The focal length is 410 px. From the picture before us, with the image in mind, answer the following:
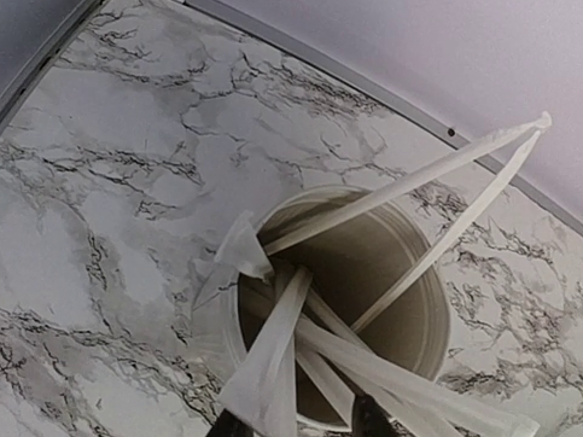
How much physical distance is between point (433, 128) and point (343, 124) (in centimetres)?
11.7

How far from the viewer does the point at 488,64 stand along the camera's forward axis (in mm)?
352

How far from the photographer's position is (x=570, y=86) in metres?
0.33

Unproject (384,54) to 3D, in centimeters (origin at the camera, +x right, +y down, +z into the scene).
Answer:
(9.7, -17.0, 39.3)

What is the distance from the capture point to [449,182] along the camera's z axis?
1.332 feet

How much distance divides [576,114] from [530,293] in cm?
20.6

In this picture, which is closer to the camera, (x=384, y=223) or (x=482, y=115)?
(x=384, y=223)

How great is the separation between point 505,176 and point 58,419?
0.31 metres

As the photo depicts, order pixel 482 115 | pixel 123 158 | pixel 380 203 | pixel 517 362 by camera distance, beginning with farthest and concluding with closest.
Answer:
1. pixel 482 115
2. pixel 517 362
3. pixel 123 158
4. pixel 380 203

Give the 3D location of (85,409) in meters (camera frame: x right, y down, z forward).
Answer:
(-0.145, 0.136, 0.242)

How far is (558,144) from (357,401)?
1.460ft

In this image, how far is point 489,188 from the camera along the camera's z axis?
0.15m

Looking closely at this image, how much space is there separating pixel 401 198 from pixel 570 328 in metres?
0.29

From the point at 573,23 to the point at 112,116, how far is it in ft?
1.34

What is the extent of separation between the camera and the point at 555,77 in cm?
32.8

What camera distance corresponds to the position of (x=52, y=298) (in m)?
0.26

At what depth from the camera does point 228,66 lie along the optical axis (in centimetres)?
35.9

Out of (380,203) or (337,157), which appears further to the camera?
(337,157)

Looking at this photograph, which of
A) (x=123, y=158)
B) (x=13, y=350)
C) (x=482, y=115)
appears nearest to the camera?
(x=13, y=350)

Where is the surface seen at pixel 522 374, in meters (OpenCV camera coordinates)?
(0.246, 0.170, 0.369)

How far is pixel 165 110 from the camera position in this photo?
32.7 centimetres

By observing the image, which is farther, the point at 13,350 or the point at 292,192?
the point at 292,192

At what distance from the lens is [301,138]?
1.187 feet
